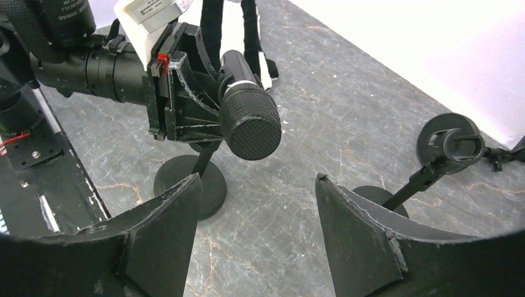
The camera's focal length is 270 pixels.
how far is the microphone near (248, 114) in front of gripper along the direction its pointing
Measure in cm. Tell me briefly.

About 4.7 centimeters.

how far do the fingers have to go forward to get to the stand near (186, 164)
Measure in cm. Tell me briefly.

Around 18.1 centimeters to go.

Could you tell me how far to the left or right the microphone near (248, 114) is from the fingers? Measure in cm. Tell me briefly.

0.7 centimeters left or so.

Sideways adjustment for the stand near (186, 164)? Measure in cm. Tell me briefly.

12.3 centimeters left, more or less.

